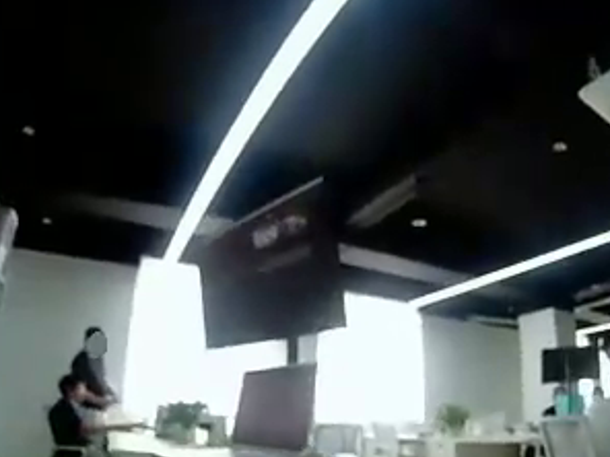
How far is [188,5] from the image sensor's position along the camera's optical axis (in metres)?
2.293

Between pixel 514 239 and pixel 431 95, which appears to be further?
pixel 514 239

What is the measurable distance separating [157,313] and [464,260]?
3.990 meters

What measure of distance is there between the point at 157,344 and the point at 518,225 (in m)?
4.386

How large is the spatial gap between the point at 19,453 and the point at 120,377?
5.036 feet

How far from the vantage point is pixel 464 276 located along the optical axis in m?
5.776

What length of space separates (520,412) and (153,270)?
6.029 m

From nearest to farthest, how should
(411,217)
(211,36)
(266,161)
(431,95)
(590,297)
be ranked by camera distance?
1. (211,36)
2. (431,95)
3. (266,161)
4. (411,217)
5. (590,297)

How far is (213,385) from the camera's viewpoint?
479.8 centimetres

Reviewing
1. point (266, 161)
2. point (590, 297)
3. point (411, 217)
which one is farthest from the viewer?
point (590, 297)

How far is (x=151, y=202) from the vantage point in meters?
4.157

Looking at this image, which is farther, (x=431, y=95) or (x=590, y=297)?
(x=590, y=297)

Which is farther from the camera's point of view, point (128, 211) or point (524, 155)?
point (128, 211)

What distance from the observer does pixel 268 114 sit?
3299 mm

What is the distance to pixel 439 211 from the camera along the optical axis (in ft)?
14.642

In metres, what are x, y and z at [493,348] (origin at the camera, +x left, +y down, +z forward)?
(-3.100, 1.892, 6.484)

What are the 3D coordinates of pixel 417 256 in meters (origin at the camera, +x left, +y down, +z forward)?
(-1.458, 0.339, 5.555)

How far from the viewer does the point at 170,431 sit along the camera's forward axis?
2712 millimetres

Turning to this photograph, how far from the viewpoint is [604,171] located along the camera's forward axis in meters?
3.376

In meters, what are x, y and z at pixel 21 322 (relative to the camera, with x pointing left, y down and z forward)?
(3.319, 0.934, 4.236)

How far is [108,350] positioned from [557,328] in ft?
21.008

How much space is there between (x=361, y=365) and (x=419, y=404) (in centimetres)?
107.2

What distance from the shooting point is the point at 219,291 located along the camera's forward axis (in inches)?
53.49
